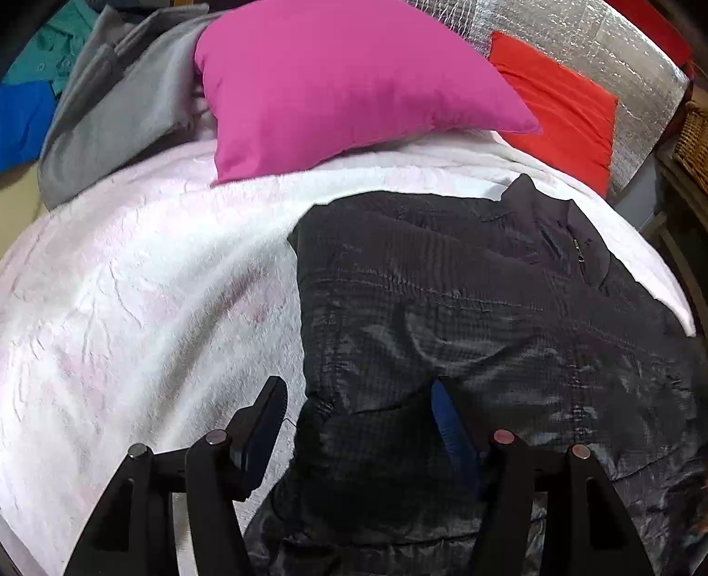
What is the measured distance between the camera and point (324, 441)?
0.098m

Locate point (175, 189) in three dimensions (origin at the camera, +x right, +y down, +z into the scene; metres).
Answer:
(-0.182, -0.104, 0.236)

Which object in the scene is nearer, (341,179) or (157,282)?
(157,282)

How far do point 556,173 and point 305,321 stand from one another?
1.771 ft

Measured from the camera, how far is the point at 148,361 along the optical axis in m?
0.137

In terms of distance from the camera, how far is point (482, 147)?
35.5 centimetres

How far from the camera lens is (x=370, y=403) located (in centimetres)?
10.8

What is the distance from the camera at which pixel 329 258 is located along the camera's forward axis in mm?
152

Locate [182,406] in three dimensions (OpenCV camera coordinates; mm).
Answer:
(-96, 64, 126)

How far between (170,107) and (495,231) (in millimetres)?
386

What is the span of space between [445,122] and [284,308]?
257mm

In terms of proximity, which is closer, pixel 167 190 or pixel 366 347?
pixel 366 347

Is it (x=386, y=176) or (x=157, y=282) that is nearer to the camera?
(x=157, y=282)

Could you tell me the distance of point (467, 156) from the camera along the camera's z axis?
33.8 centimetres

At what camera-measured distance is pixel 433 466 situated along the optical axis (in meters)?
0.093

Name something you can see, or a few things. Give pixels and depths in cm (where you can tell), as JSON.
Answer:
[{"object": "wicker basket", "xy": [703, 144]}, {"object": "silver padded headboard", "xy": [564, 28]}, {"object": "black quilted jacket", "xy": [472, 315], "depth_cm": 13.5}, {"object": "red pillow", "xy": [556, 116], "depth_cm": 45.4}, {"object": "white bedspread", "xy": [148, 291], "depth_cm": 16.5}, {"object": "pink pillow", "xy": [347, 84], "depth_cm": 21.2}]

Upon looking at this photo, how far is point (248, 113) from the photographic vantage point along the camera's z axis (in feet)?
0.702

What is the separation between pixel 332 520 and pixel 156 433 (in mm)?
107
